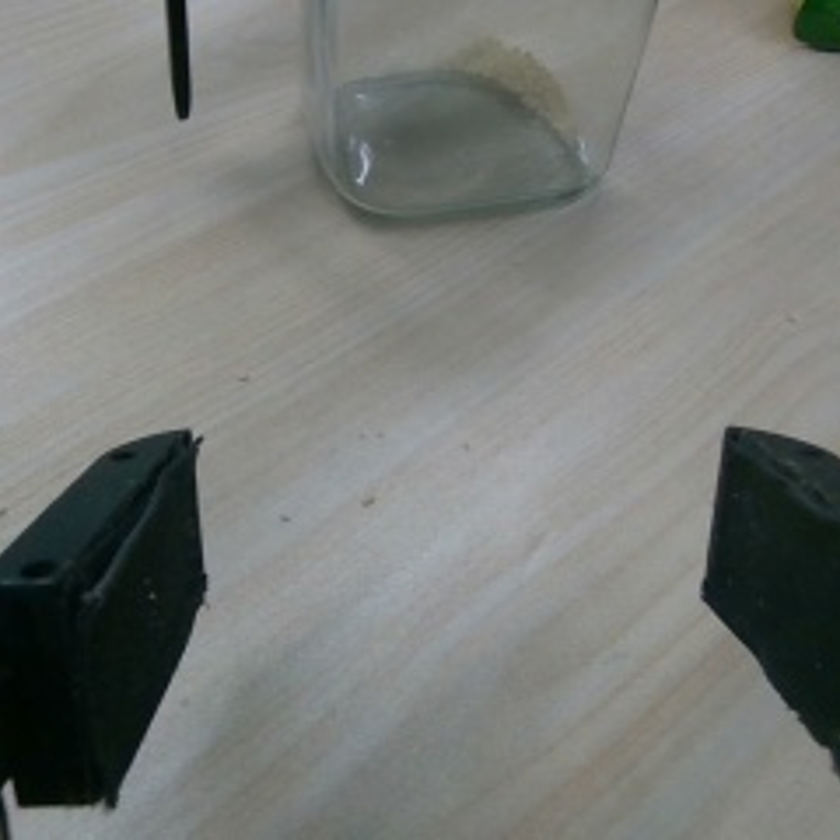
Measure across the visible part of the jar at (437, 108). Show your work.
Real span: about 9.3 cm
Edge pixels: (306, 108), (624, 108)
Span in pixels = 624 - 306 = 318 px
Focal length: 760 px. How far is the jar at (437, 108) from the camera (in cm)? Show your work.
Depth = focal length * real span / span in pixels = 760 * 9.3 / 318 = 22.2 cm
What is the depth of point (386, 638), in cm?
12.7
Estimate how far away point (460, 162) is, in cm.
20.3
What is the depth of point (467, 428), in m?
0.153
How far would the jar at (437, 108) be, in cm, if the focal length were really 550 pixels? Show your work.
Depth = focal length * real span / span in pixels = 550 * 9.3 / 318 = 16.1 cm
